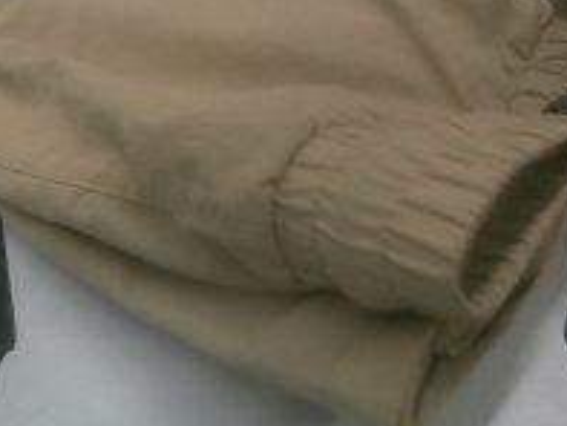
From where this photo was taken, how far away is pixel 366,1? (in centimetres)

Approximately 27.3cm.

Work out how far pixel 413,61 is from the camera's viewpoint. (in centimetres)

The depth is 25.5cm.

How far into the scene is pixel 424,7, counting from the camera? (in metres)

0.267m, roughly.

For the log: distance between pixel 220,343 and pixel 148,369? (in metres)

It comes to 0.027m.

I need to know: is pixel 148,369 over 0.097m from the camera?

Yes

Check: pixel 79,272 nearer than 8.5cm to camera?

No

